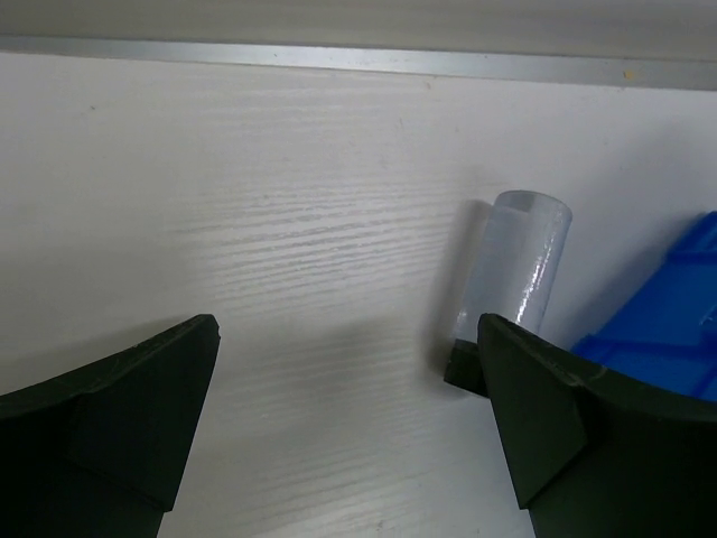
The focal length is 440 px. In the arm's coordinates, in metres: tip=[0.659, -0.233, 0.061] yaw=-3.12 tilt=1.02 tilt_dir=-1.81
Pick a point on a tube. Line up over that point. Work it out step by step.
Tube: pixel (521, 262)
Spot straight below the gripper: (319, 321)
Gap right in the image ≈ 0.075 m
Gap up in the image ≈ 0.022 m
Image right, in the arm's axes = (cos(yaw), sin(yaw)) = (cos(-3.12), sin(-3.12)) = (-1.000, -0.022)
Image up, in the arm's axes = (-sin(yaw), cos(yaw)) = (0.022, -1.000)
Move = gap right × image right + gap up × image up = 0.075 × (-1.000, -0.022) + 0.022 × (0.022, -1.000) = (-0.075, -0.024) m
Goal = tip + move = (0.659, -0.233) + (-0.075, -0.024) = (0.584, -0.257) m
Distance to move = √((-0.075)² + (-0.024)²) = 0.079 m
Lined up to begin with (within 0.02 m)? 0.079 ≥ 0.02, so no
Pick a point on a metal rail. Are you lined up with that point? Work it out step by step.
Metal rail: pixel (337, 58)
Spot straight below the gripper: (319, 321)
Gap right in the image ≈ 0.008 m
Gap up in the image ≈ 0.113 m
Image right, in the arm's axes = (cos(yaw), sin(yaw)) = (cos(-3.12), sin(-3.12)) = (-1.000, -0.022)
Image up, in the arm's axes = (-sin(yaw), cos(yaw)) = (0.022, -1.000)
Move = gap right × image right + gap up × image up = 0.008 × (-1.000, -0.022) + 0.113 × (0.022, -1.000) = (-0.006, -0.113) m
Goal = tip + move = (0.659, -0.233) + (-0.006, -0.113) = (0.653, -0.346) m
Distance to move = √((-0.006)² + (-0.113)²) = 0.113 m
Lined up (within 0.02 m)? 0.113 ≥ 0.02, so no
